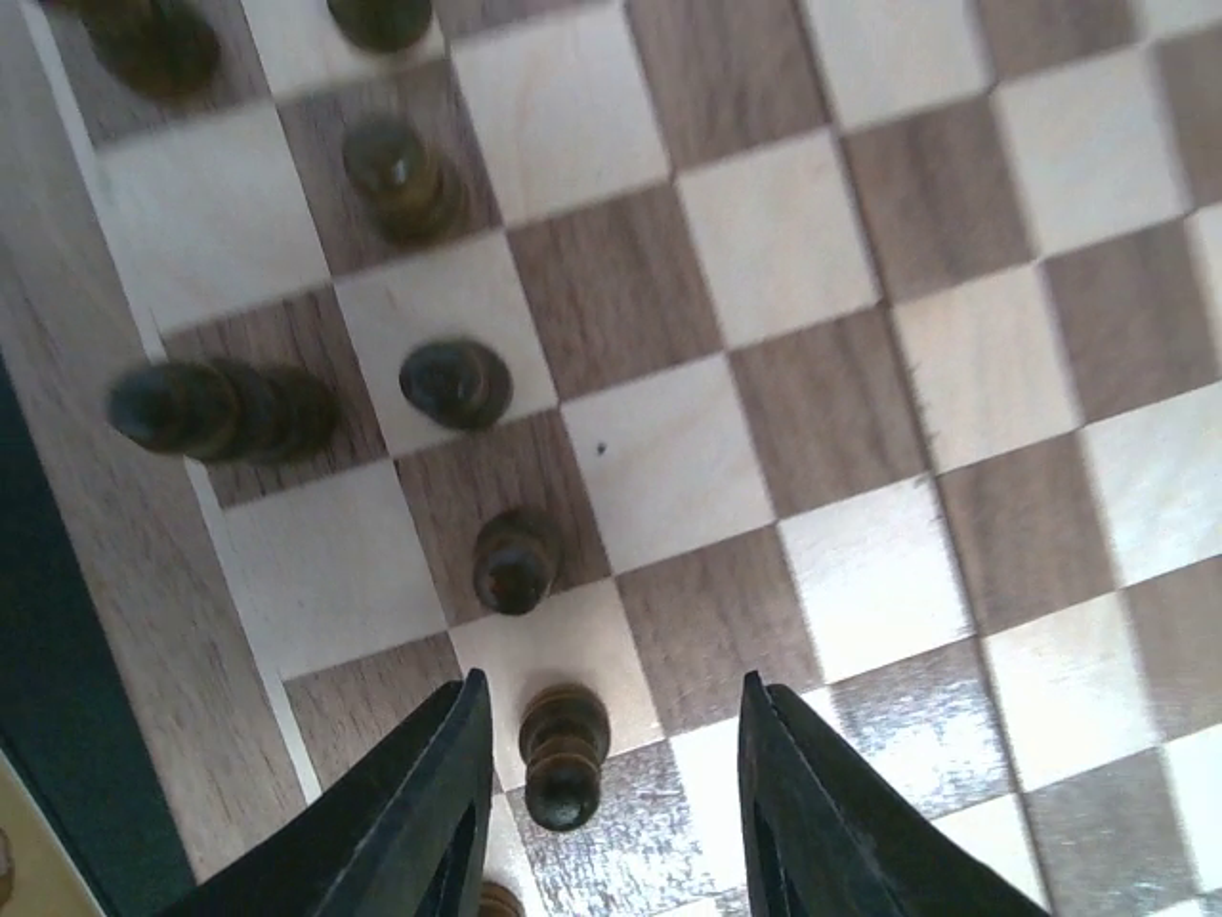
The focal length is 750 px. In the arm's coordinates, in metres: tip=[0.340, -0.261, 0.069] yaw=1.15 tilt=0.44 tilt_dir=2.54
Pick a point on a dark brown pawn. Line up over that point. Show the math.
Dark brown pawn: pixel (413, 195)
Spot straight below the gripper: (603, 652)
Gap right in the image ≈ -0.028 m
Gap up in the image ≈ 0.070 m
Image right, in the arm's axes = (cos(yaw), sin(yaw)) = (cos(1.15), sin(1.15)) = (0.408, 0.913)
Image up, in the arm's axes = (-sin(yaw), cos(yaw)) = (-0.913, 0.408)
Move = gap right × image right + gap up × image up = -0.028 × (0.408, 0.913) + 0.070 × (-0.913, 0.408) = (-0.075, 0.003) m
Target = tip + move = (0.340, -0.261) + (-0.075, 0.003) = (0.265, -0.258) m
Length of the move = √((-0.075)² + 0.003²) = 0.075 m
Lined up before the move (within 0.02 m)? 0.075 ≥ 0.02, so no
